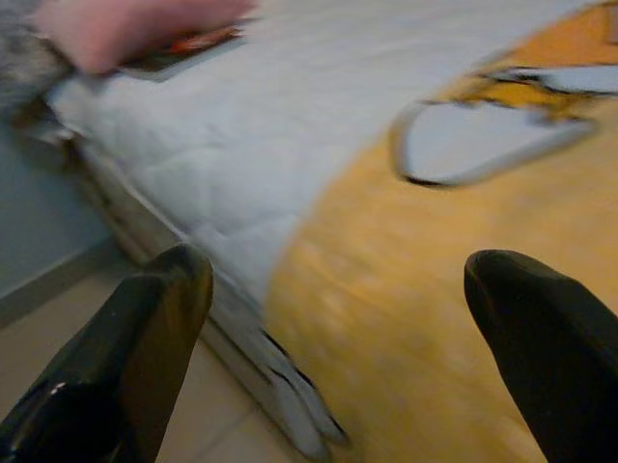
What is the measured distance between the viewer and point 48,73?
836mm

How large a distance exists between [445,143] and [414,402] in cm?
18.0

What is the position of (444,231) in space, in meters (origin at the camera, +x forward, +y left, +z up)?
(0.227, -0.078, -0.002)

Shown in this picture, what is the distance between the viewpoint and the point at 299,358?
244 mm

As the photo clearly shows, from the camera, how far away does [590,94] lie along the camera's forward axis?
293 millimetres

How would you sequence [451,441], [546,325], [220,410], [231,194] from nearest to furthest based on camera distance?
1. [546,325]
2. [451,441]
3. [231,194]
4. [220,410]

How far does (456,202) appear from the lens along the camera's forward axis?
0.24m

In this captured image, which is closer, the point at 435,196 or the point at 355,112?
the point at 435,196

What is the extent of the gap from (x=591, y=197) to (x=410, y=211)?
0.316 ft

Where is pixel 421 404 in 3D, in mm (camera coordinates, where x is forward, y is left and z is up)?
(192, -55, -86)

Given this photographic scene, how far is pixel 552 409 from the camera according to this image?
7.1 cm

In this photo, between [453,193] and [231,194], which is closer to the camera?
[453,193]

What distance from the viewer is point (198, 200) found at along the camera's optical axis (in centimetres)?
41.1

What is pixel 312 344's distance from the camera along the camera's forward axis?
0.24 m

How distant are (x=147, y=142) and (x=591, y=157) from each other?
491 mm

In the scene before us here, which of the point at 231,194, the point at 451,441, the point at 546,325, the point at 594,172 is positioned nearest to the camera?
the point at 546,325

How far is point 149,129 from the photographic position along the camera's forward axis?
0.54 meters

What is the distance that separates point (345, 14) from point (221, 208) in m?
0.59

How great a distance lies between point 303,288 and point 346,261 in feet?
0.11

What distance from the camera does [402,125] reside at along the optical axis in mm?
325

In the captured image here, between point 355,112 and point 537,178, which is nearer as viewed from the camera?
point 537,178

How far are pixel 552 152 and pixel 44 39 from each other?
0.94m

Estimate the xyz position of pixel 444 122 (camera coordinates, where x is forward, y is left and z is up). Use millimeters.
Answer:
(308, -106, 82)
